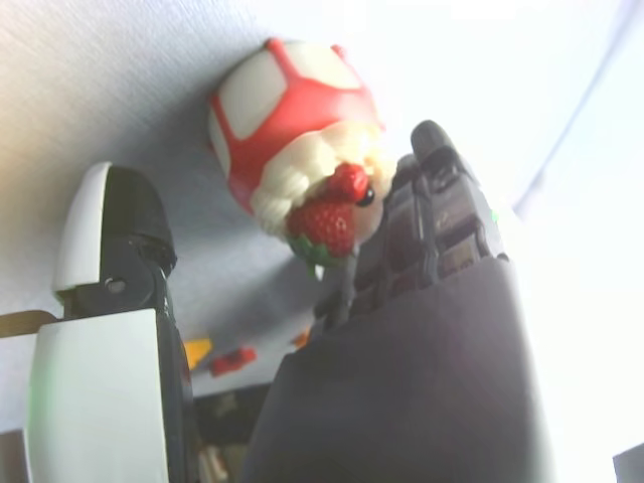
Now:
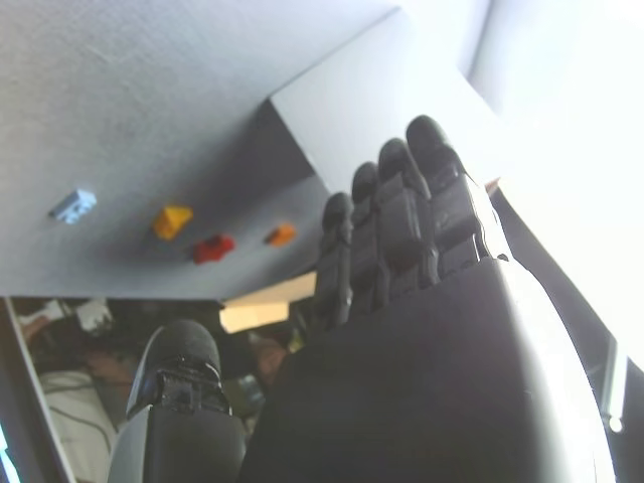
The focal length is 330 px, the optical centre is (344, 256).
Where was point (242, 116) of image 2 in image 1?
[273, 267]
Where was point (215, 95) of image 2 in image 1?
[245, 258]
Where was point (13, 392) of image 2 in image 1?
out of view
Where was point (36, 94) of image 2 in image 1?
[28, 295]
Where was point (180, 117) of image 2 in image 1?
[203, 280]
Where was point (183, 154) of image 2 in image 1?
[204, 305]
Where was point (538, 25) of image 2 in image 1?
[619, 165]
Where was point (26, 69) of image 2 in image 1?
[14, 280]
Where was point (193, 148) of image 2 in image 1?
[216, 298]
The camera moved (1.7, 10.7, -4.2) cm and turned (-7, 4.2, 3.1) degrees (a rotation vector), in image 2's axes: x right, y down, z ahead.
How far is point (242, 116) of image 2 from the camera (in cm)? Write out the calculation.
Match in image 1: (273, 267)
Lens distortion: small
With the camera's turn undone = (273, 267) rotated by (7, -4.2, -3.1) degrees = (247, 231)
Shift in y = 231 - 116 = 115 px
Pixels from centre = 231 - 256 = -25 px
Depth = (focal length * move down - pixels from centre * move ahead) / shift = (330 * 10.7 - (-25) * (-4.2)) / 115 = (3531 - 105) / 115 = 3426 / 115 = 29.8 cm
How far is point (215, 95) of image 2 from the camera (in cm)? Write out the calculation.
Match in image 1: (245, 258)
Lens distortion: small
With the camera's turn undone = (245, 258) rotated by (7, -4.2, -3.1) degrees = (216, 223)
Shift in y = 223 - 95 = 128 px
Pixels from centre = 223 - 256 = -33 px
Depth = (focal length * move down - pixels from centre * move ahead) / shift = (330 * 10.7 - (-33) * (-4.2)) / 128 = (3531 - 138.6) / 128 = 3392.4 / 128 = 26.5 cm
